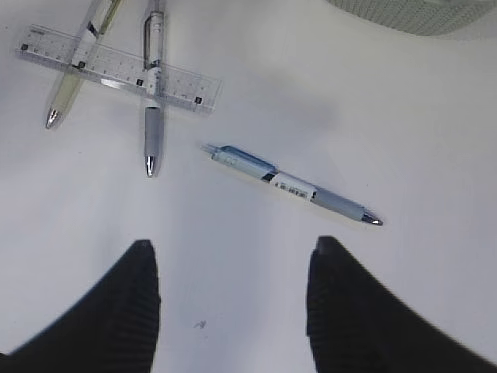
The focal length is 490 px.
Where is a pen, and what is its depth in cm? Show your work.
Pixel: (239, 160)
Edges: (205, 145), (382, 222)
Size in the image = √((382 − 205)² + (222 − 145)²) = 193 px
Real size ≈ 14.7 cm
Depth = focal length × real size ÷ size in the image = 490 × 14.7 ÷ 193 = 37.3 cm
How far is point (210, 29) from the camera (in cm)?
41.1
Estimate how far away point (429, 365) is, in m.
0.068
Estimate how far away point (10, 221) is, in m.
0.385
